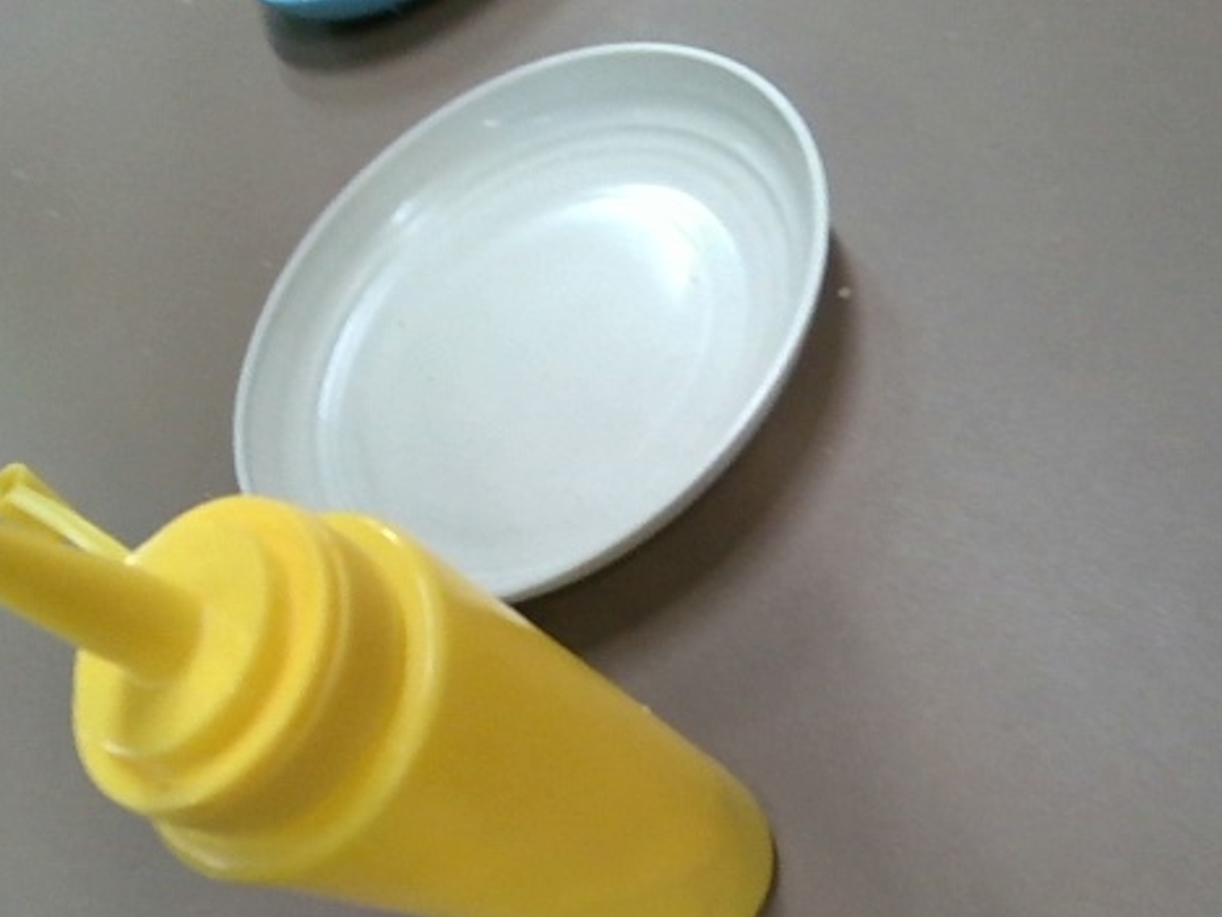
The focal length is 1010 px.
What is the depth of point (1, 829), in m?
0.340
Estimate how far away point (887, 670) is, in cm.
23.2
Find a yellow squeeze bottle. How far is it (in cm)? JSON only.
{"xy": [334, 722], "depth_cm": 10.5}
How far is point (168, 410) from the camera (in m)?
0.393
